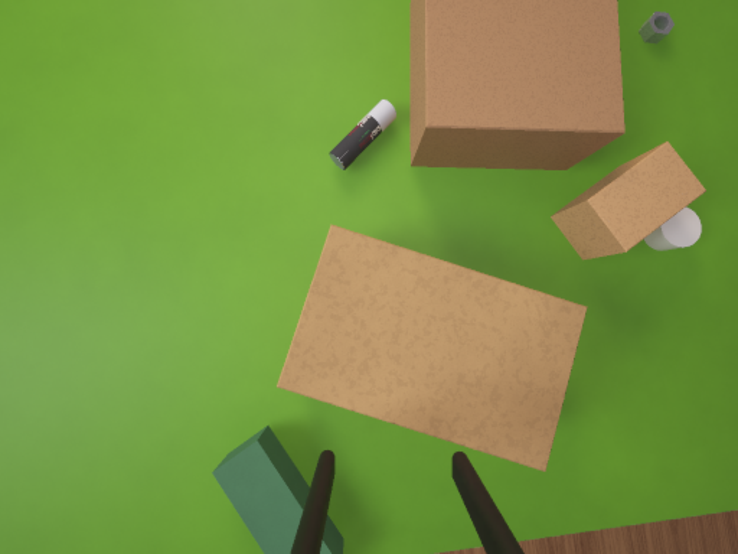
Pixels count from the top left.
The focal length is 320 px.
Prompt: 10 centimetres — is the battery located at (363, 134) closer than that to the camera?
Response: No.

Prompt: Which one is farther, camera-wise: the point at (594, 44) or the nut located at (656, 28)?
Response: Depth comparison of the point at (594, 44) and the nut located at (656, 28): the farther is the nut located at (656, 28).

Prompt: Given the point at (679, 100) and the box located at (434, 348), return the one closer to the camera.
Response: Out of the point at (679, 100) and the box located at (434, 348), closest to the camera is the box located at (434, 348).

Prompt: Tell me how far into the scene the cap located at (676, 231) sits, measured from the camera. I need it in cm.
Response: The cap located at (676, 231) has a depth from the camera of 20.3 centimetres.

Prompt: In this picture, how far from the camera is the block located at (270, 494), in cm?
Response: Along the camera's viewing axis, the block located at (270, 494) is 17.3 centimetres out.

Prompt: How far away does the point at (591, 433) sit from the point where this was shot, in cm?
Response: In camera coordinates, the point at (591, 433) has a depth of 20.5 centimetres.

